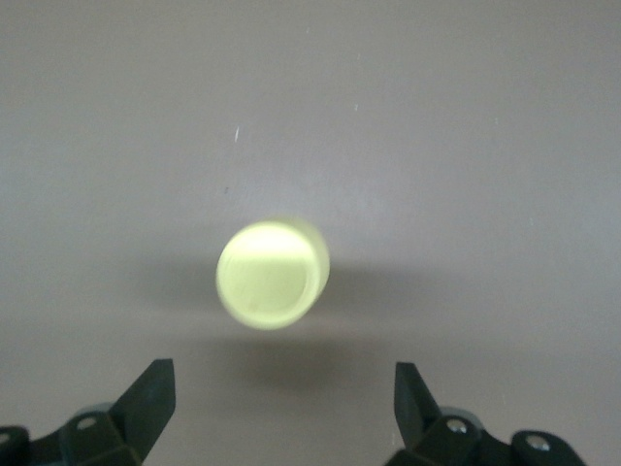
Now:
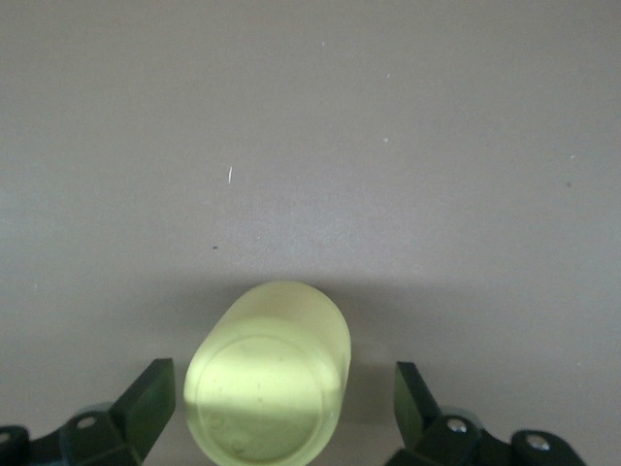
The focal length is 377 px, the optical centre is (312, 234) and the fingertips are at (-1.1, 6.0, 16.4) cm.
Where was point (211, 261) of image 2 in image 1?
[224, 201]
